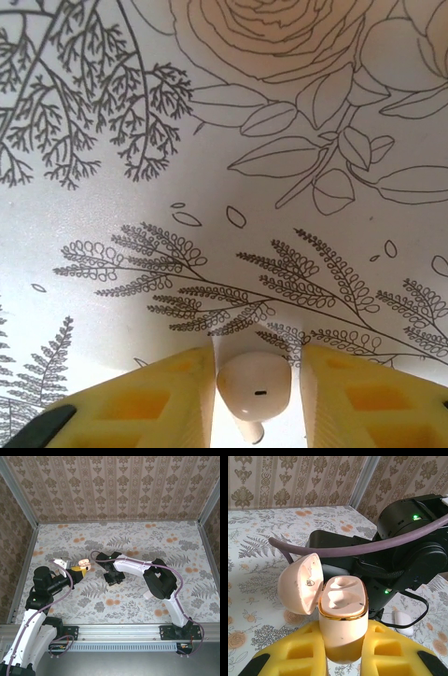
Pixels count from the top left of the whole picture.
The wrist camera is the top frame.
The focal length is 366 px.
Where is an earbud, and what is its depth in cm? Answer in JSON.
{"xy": [254, 387], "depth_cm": 8.7}
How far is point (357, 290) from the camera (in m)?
0.084
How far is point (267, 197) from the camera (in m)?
0.075
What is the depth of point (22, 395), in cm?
9.8
